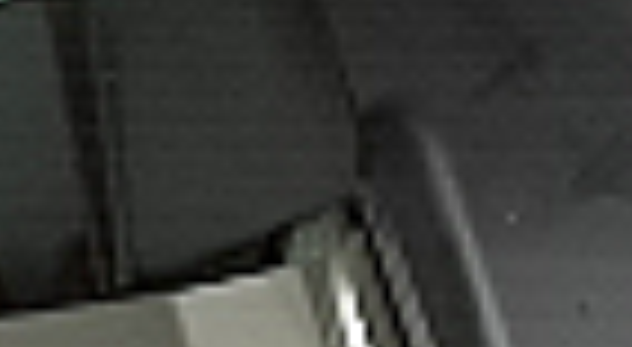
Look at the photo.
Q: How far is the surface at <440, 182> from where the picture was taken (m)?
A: around 0.407 meters
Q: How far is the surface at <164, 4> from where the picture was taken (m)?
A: around 0.519 meters
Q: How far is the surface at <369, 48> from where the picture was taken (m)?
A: around 0.439 meters
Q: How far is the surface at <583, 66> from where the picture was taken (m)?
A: around 0.394 meters
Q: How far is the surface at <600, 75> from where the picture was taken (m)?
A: around 0.389 meters
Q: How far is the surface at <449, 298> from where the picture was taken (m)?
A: around 0.392 meters
